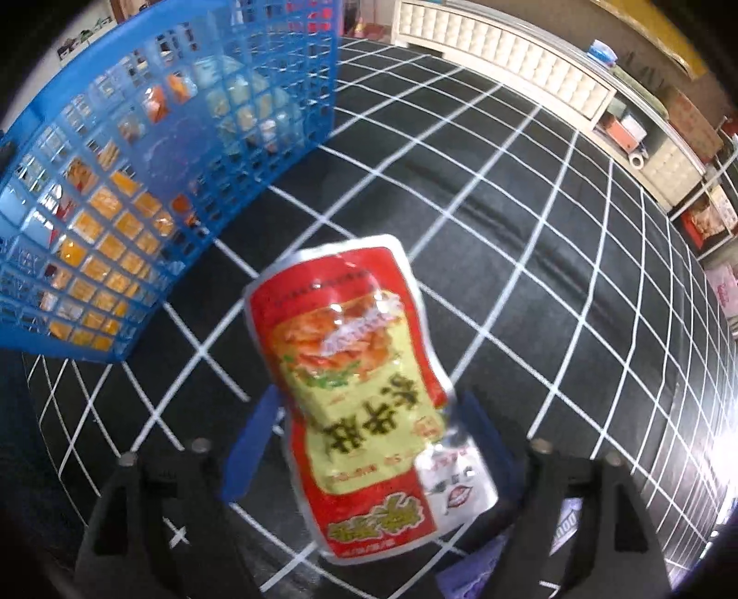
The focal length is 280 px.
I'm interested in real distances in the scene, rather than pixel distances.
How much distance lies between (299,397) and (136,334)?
111mm

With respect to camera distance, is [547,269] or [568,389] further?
[547,269]

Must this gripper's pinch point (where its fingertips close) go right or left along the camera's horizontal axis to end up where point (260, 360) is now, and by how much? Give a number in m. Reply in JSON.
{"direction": "left", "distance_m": 0.052}

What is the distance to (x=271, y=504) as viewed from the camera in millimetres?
102

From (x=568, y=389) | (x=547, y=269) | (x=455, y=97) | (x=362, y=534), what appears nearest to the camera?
(x=362, y=534)

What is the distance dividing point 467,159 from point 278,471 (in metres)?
0.217

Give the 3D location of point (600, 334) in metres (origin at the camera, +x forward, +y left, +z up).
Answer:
(0.130, -0.141, -0.013)

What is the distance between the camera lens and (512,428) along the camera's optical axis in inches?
3.09

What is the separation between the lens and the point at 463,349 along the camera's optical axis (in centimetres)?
12.7

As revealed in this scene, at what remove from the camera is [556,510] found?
4.4 cm

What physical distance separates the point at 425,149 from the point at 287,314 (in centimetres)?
14.7

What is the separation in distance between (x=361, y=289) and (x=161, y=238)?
0.094 m

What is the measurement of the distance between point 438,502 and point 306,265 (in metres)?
0.114

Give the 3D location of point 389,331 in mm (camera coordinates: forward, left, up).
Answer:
(112, -8, -7)

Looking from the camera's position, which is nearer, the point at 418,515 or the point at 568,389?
the point at 418,515

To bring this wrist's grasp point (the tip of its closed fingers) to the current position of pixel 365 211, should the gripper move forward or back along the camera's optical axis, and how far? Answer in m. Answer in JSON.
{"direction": "forward", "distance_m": 0.021}

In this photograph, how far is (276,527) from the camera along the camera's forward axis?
97 mm

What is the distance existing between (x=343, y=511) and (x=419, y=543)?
0.128 feet

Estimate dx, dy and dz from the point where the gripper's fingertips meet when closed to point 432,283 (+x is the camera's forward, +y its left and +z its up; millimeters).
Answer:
(8, -30, 51)

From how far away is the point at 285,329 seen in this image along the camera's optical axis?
0.109 m

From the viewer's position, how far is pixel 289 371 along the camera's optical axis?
105mm

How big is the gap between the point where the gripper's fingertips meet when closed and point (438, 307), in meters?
0.050

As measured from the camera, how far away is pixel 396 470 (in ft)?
0.313

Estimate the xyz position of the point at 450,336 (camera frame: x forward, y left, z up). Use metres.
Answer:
(0.129, -0.038, -0.011)

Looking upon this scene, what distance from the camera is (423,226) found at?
0.148 metres

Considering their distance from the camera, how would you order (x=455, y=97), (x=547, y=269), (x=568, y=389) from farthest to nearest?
(x=455, y=97)
(x=547, y=269)
(x=568, y=389)

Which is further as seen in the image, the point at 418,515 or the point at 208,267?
the point at 208,267
